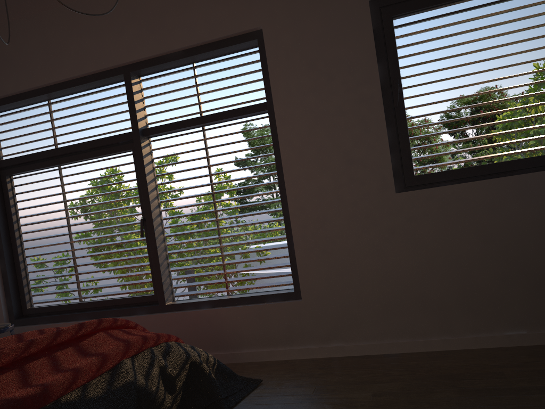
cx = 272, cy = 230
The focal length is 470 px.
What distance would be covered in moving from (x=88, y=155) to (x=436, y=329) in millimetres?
2983

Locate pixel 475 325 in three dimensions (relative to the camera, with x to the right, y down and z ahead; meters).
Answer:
(1.30, 0.61, 3.03)

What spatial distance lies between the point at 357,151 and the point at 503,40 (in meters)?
1.12

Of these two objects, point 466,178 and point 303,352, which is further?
point 303,352

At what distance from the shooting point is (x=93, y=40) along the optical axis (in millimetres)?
3646

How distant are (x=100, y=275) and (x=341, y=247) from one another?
2076mm

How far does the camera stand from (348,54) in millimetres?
3134

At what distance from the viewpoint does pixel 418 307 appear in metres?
3.12

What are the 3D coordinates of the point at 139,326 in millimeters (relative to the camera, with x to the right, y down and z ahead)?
(-790, 572, 2802)

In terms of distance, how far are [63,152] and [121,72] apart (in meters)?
0.85

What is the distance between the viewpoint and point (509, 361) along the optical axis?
272 cm

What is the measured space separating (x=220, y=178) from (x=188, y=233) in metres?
0.51

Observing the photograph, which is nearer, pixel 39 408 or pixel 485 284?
pixel 39 408

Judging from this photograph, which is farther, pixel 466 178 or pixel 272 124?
pixel 272 124

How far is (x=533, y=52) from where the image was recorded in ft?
9.54

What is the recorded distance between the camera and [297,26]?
321 cm

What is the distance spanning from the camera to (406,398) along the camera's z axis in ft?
7.96

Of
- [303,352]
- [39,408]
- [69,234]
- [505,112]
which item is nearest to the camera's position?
[39,408]

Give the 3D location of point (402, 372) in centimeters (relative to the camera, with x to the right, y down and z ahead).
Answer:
(77, 84, 280)

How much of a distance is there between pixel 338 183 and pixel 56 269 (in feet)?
8.41

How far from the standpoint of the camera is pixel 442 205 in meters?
3.04

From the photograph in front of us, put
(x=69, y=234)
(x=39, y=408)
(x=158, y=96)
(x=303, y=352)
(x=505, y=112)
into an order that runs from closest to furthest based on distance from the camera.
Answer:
(x=39, y=408)
(x=505, y=112)
(x=303, y=352)
(x=158, y=96)
(x=69, y=234)

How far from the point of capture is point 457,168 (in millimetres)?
3067
